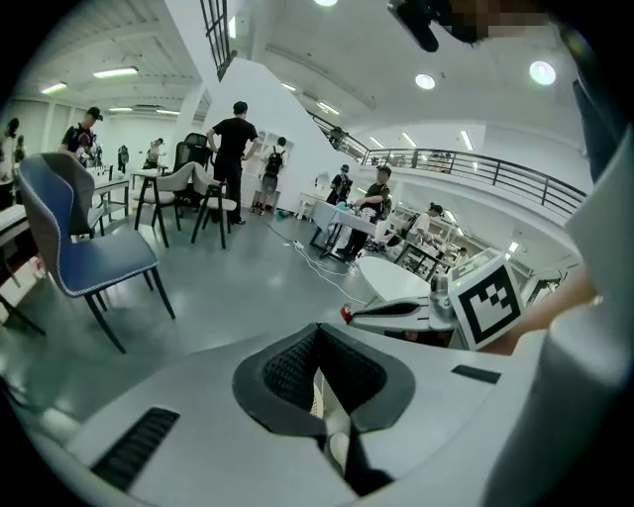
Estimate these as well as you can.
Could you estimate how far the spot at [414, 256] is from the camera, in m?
The camera is 4.088 m from the spot at [414, 256].
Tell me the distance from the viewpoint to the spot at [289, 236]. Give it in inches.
It's 106.3 in away.
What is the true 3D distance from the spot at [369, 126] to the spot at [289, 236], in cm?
Just about 881.4 cm.
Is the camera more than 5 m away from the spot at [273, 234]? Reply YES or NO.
NO
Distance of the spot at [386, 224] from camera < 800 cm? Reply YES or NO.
YES
